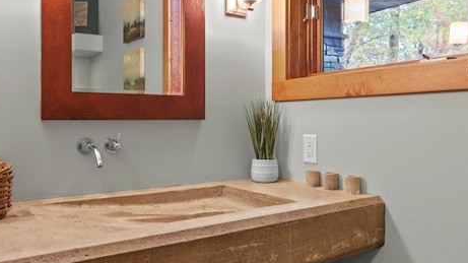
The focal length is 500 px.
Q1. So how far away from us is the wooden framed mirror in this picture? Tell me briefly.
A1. 1.89 metres from the camera.

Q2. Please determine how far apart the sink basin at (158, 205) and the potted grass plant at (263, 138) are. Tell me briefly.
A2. Roughly 0.60 metres in a straight line.

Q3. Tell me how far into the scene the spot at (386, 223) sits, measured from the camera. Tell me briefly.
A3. Around 1.94 metres.

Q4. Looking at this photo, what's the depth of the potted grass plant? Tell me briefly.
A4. The camera is 2.30 metres from the potted grass plant.

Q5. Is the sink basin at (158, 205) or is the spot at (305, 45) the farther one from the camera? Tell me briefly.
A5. The spot at (305, 45) is the more distant one.

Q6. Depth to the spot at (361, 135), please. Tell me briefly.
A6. Close to 2.01 metres.

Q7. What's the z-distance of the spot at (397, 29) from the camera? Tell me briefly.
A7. Approximately 2.01 metres.

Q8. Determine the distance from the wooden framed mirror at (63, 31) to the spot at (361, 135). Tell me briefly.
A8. About 1.22 metres, straight-line.

